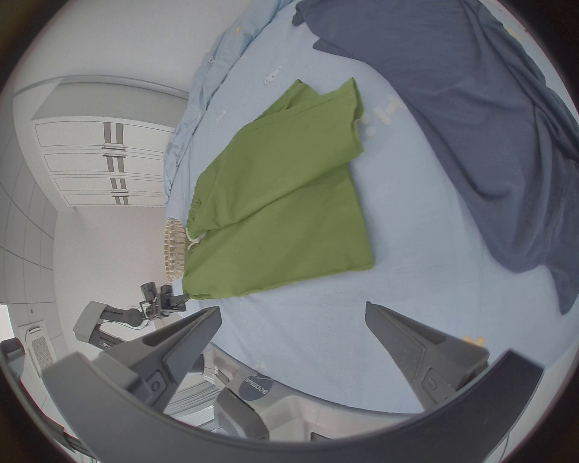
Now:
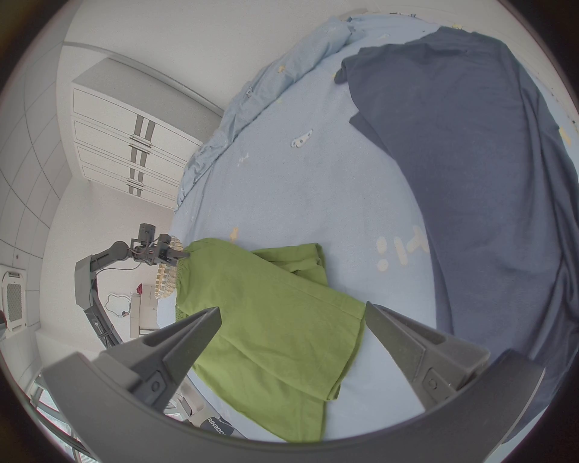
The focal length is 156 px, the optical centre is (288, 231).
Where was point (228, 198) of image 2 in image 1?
[214, 155]
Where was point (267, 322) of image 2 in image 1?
[278, 233]
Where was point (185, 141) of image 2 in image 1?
[158, 132]
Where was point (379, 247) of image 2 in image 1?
[363, 119]
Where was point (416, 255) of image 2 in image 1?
[397, 114]
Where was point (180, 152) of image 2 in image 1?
[156, 145]
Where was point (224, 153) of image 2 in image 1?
[200, 124]
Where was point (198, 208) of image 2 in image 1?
[188, 182]
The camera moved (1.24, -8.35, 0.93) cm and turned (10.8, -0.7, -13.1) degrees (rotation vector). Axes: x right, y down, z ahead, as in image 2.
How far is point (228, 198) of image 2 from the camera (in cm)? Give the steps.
Match in image 1: (214, 155)
Lens distortion: too large to triangulate
Depth: about 41.0 cm
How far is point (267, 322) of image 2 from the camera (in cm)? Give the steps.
Match in image 1: (278, 233)
Lens distortion: too large to triangulate
Depth: about 18.9 cm
